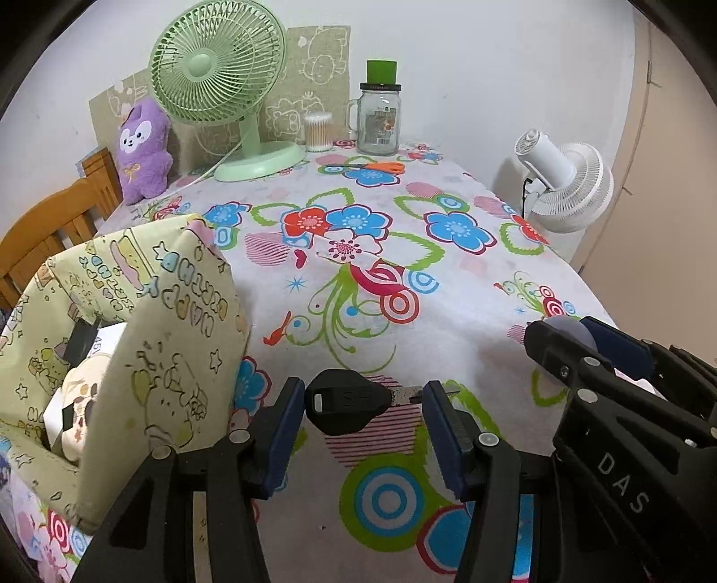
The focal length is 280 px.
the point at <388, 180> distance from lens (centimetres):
36.1
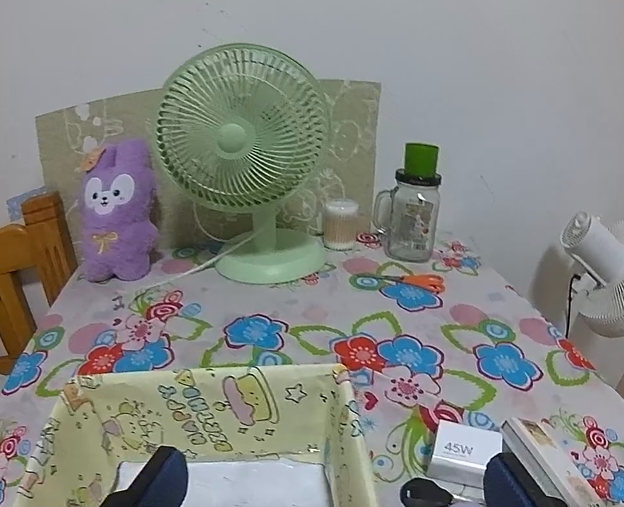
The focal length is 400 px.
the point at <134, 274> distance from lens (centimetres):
57.8
